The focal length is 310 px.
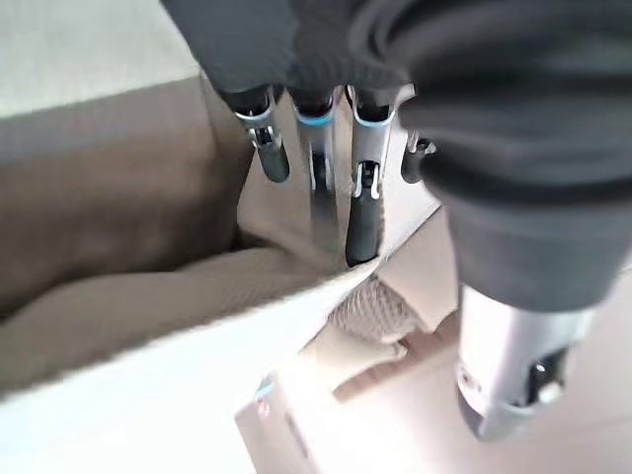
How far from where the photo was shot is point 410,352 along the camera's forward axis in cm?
115.4

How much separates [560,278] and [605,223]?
0.096ft

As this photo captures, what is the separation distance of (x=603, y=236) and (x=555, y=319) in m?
0.048

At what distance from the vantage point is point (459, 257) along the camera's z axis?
14.3 centimetres

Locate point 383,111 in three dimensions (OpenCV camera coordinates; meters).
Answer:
(0.023, -0.055, 0.118)

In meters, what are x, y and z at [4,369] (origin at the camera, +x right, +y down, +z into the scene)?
(-0.114, 0.041, 0.109)

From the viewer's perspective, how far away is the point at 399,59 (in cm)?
7.1

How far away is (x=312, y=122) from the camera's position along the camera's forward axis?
0.121m

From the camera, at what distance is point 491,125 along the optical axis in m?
0.066

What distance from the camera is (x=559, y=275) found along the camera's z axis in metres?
0.121

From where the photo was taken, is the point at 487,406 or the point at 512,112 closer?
the point at 512,112

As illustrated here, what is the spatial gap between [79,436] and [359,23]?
192 millimetres

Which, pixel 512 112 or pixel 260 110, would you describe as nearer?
pixel 512 112

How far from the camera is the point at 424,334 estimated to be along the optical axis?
110.2cm

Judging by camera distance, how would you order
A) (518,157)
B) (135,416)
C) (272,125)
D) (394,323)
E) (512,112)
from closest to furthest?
(512,112) → (518,157) → (272,125) → (135,416) → (394,323)

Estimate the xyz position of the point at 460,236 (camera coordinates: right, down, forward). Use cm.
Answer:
(5.8, -0.8, 12.9)

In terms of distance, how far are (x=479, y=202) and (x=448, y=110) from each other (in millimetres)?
38

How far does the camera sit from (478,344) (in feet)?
0.556

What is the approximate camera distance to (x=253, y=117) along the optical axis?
112mm

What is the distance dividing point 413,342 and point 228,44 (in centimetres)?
116.7

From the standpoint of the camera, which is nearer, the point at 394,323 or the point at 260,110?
the point at 260,110

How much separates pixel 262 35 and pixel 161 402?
0.594ft

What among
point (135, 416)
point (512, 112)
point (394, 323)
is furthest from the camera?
point (394, 323)
